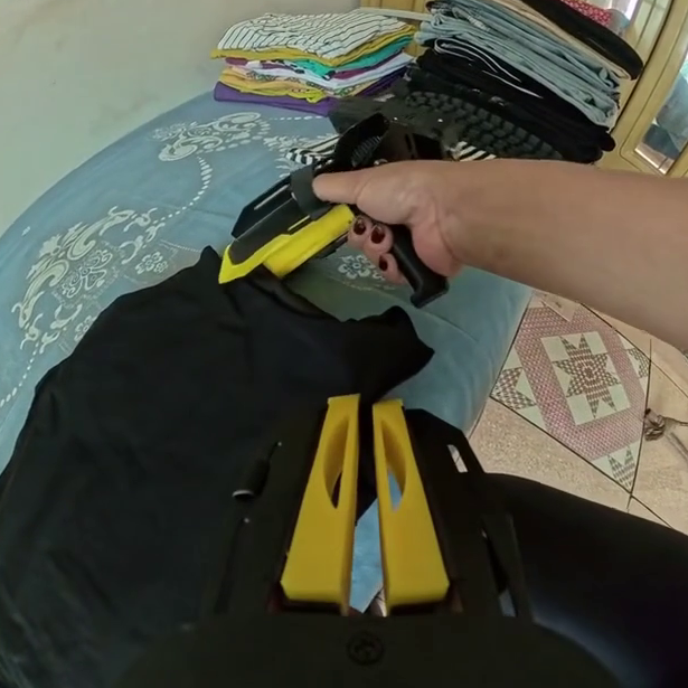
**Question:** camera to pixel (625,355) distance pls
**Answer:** About 943 millimeters from the camera.

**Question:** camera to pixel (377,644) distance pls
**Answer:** About 38 millimeters from the camera.

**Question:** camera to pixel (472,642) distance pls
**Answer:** About 35 millimeters from the camera.

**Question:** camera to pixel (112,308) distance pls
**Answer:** About 306 millimeters from the camera.

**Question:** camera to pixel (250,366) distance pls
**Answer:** About 264 millimeters from the camera.

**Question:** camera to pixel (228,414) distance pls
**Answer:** About 244 millimeters from the camera.

